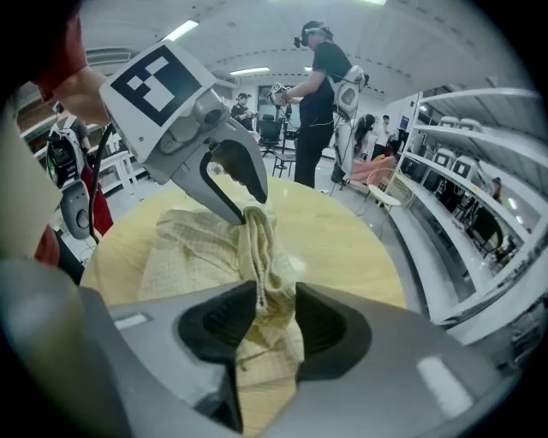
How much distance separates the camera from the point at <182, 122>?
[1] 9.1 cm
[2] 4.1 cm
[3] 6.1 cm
1
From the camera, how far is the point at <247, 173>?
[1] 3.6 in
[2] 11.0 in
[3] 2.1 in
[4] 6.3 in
4
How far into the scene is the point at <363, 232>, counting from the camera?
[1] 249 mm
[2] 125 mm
1
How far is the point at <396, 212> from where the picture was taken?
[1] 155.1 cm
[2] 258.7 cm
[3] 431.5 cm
1
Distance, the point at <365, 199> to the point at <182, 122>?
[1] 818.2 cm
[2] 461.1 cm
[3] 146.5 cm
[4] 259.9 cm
4
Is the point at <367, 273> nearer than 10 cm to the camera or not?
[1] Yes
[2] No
2
